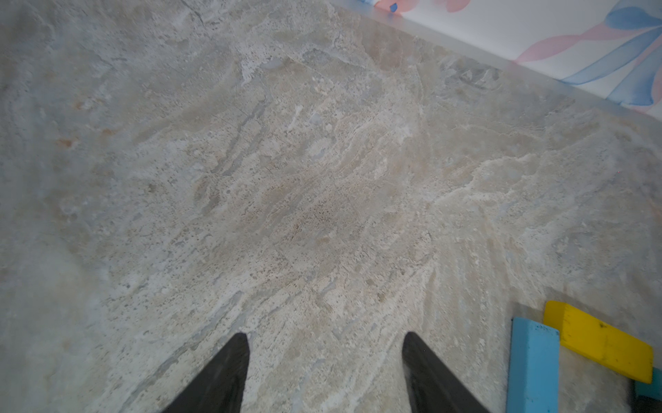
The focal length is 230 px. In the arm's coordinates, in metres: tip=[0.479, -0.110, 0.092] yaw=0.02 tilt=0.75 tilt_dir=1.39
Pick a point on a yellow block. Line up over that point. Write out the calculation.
Yellow block: at (589, 336)
Going straight down, the gripper lands at: (307, 313)
Error right in the image ≈ 0.229 m
Error up in the image ≈ -0.022 m
Image right, in the arm's axes = (cos(yaw), sin(yaw)) = (cos(0.02), sin(0.02)) = (1.000, 0.020)
Image up, in the arm's axes = (-sin(yaw), cos(yaw)) = (-0.020, 1.000)
Move = error right · image right + error up · image up = 0.229 · (1.000, 0.020) + (-0.022) · (-0.020, 1.000) = (0.229, -0.017) m
New position = tip + move = (0.479, -0.110) + (0.229, -0.017) = (0.708, -0.127) m
Distance to move = √(0.229² + (-0.017)²) = 0.230 m
Lined up to begin with (within 0.02 m)? 0.230 ≥ 0.02, so no
